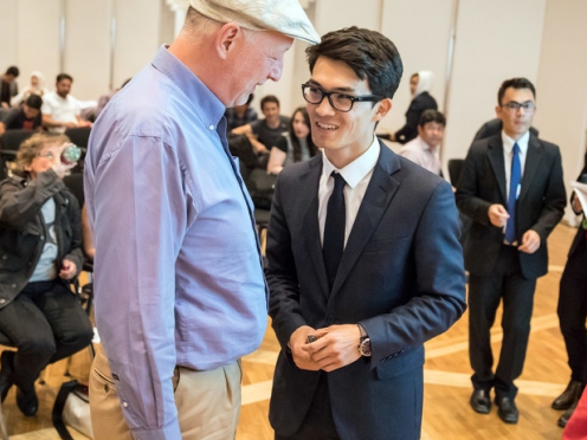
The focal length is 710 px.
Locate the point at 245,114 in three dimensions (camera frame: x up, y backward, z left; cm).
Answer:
(153, -1031, 69)

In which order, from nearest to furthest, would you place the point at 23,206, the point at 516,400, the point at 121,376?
the point at 121,376 < the point at 23,206 < the point at 516,400

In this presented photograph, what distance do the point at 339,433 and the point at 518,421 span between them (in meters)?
2.40

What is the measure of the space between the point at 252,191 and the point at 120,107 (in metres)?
4.63

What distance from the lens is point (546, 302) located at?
6.20 metres

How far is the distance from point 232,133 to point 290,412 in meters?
5.81

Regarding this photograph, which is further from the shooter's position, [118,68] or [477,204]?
[118,68]

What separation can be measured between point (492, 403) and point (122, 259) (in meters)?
3.27

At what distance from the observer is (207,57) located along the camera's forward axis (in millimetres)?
1535

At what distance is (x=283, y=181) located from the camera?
6.93 feet

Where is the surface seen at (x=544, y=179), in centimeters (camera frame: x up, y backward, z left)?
(21, -368, -131)

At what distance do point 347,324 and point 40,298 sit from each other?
245 cm

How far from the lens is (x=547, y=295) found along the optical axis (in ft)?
21.1

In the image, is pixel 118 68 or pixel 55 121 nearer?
pixel 55 121

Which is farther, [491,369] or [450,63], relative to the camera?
[450,63]

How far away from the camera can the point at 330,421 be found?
6.39ft

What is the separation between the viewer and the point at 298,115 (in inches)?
254

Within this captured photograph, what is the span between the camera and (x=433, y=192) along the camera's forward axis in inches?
75.2

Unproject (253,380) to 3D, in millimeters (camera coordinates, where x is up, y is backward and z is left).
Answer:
(-969, -4319, 238)

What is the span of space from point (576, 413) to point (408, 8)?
9.51m

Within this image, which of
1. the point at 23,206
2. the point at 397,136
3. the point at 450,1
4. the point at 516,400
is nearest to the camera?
the point at 23,206

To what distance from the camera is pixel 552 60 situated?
9855 millimetres

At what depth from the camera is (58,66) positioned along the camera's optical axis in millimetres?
13709
